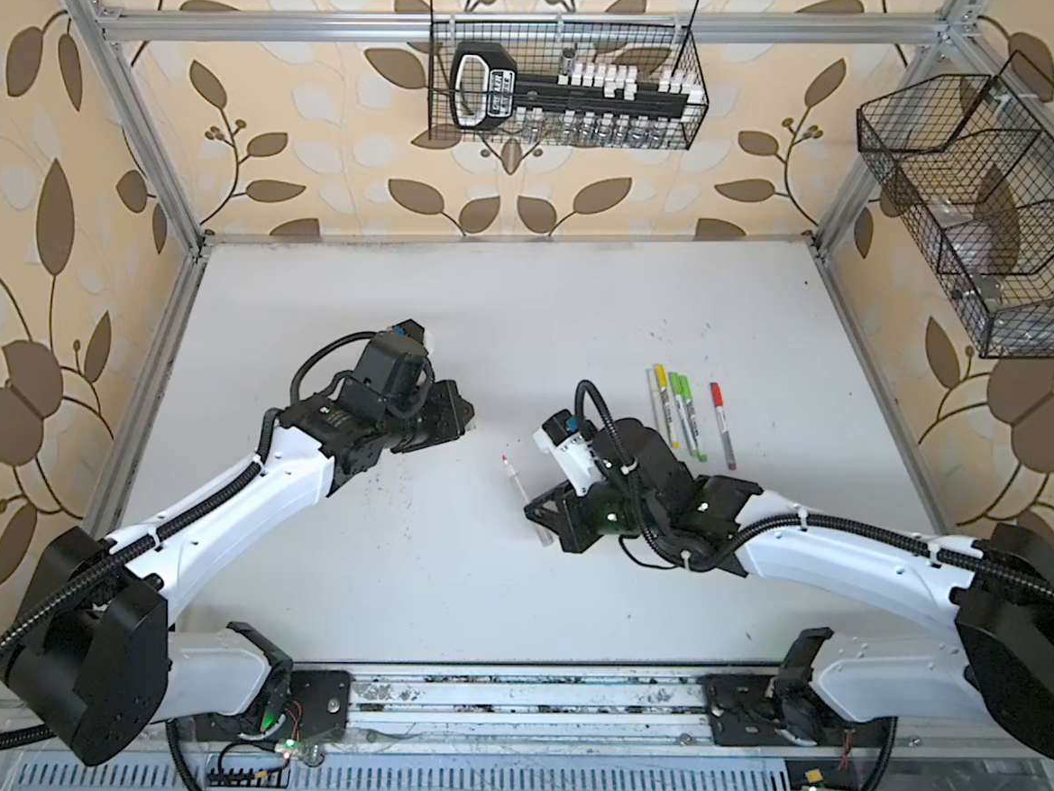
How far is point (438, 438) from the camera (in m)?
0.742
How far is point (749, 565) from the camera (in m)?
0.584
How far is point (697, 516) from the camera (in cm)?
61.6
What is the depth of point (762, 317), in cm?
112.4
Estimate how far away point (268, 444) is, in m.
0.551
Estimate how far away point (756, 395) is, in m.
1.020
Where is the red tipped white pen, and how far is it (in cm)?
(722, 418), 98.3 cm
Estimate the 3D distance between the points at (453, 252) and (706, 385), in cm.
49.6
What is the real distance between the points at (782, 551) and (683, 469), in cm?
12.7
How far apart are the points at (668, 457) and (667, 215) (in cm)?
68.5
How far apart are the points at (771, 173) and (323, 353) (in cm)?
83.6
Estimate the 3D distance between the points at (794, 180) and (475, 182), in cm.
56.3
